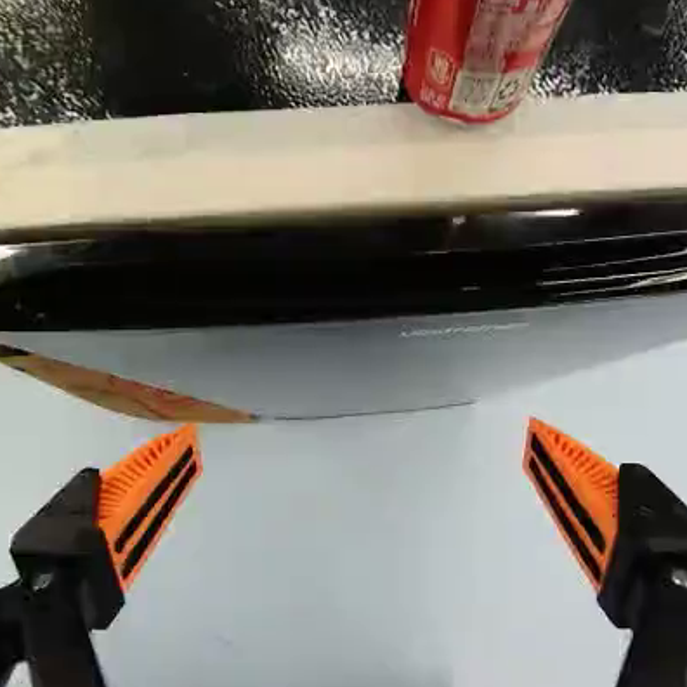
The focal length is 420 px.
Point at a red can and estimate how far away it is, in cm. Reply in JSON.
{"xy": [502, 9], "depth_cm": 13.4}
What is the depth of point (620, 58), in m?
0.20
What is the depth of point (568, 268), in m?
0.19
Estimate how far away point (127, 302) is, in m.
0.18
